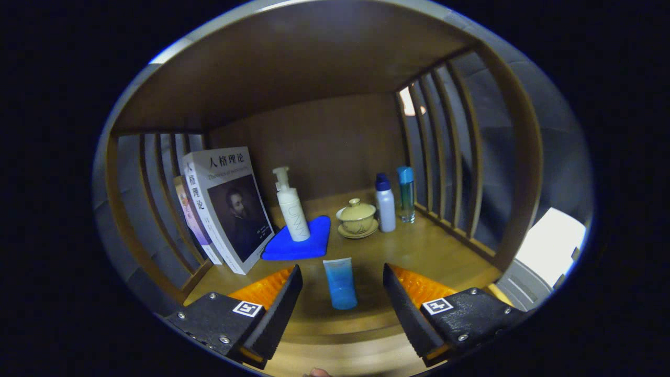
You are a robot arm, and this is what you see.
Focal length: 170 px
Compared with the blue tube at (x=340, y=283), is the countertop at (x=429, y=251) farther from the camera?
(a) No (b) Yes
b
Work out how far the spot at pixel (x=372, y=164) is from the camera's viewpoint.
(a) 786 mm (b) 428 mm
b
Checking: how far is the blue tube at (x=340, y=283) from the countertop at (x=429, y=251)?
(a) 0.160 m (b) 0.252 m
a
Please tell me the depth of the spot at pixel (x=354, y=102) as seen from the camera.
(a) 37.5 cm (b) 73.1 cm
a
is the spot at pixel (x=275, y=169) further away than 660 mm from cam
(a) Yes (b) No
b
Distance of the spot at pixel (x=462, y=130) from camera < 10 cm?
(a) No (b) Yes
a
